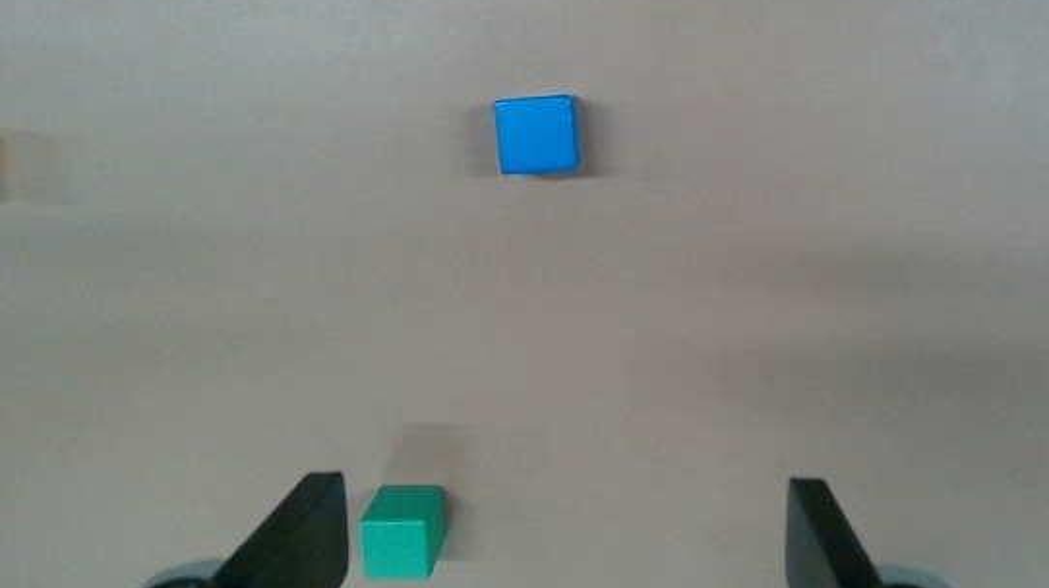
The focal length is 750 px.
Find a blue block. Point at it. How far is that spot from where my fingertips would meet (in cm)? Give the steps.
Where the fingertips would meet: pixel (574, 496), depth ≈ 16.4 cm
Blue block: pixel (535, 128), depth ≈ 49.1 cm
Forward = object depth − fingertip depth = 49.1 − 16.4 = 32.7 cm
Right of the fingertips ≈ -4.7 cm
Down from the fingertips ≈ -12.2 cm
Distance = √(forward² + right² + down²) = √(32.7² + (-4.7)² + (-12.2)²) = 35.2 cm
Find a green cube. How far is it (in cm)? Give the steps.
Position in the image: (407, 515)
Edges: (403, 486), (403, 579)
Size in the image = 579 − 486 = 93 px
True size ≈ 6.6 cm
Distance = focal length × true size ÷ size in the image = 750 × 6.6 ÷ 93 = 53.2 cm
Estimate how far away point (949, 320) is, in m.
0.567
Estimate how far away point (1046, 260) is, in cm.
55.9
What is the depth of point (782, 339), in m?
0.569
